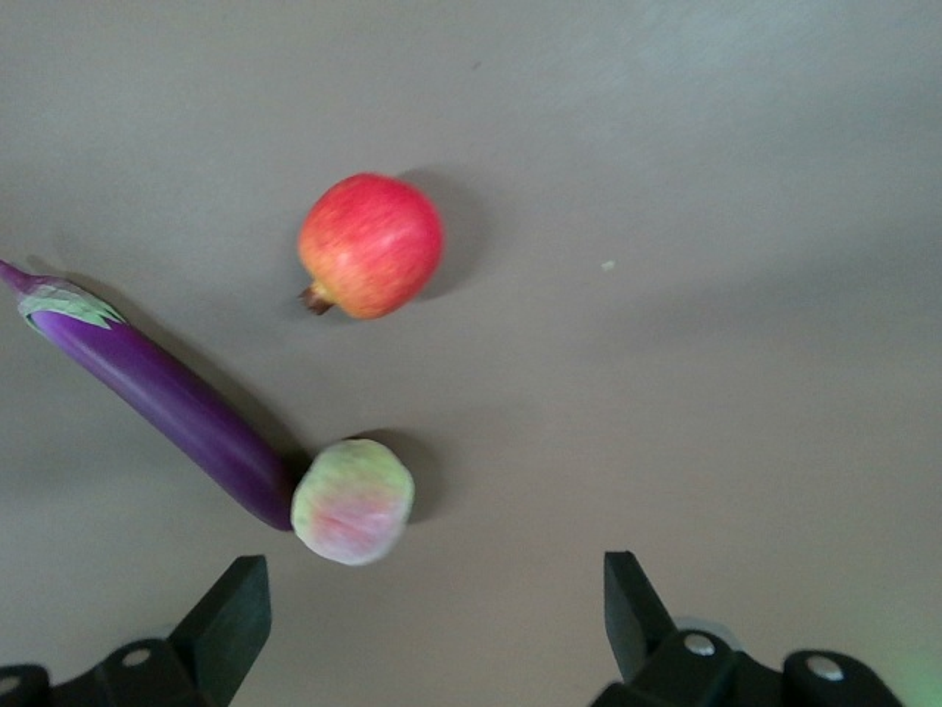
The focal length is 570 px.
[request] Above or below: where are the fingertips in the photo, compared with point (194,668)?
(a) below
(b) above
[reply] b
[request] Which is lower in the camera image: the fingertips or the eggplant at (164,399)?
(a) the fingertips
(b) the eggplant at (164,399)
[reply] a
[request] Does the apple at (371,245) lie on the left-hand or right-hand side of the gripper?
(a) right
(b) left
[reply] b
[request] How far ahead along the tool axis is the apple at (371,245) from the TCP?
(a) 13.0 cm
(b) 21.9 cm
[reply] a
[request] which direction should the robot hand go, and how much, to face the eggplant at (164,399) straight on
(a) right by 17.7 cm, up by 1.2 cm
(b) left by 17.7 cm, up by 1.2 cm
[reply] b
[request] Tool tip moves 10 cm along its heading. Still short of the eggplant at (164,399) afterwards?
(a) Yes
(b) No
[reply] a
